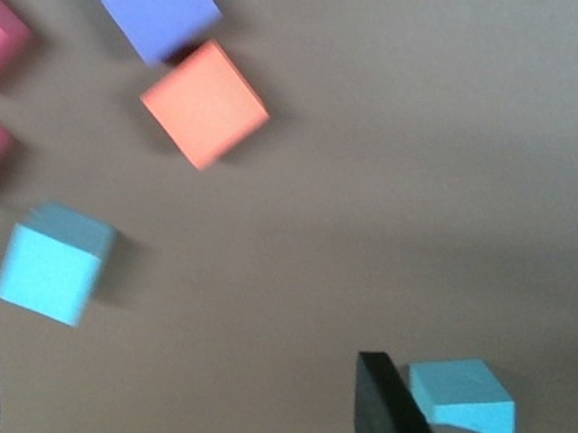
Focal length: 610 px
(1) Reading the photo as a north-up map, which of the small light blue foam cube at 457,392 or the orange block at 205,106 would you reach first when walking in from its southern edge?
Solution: The small light blue foam cube.
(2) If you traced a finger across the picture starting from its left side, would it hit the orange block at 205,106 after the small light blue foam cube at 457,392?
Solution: No.
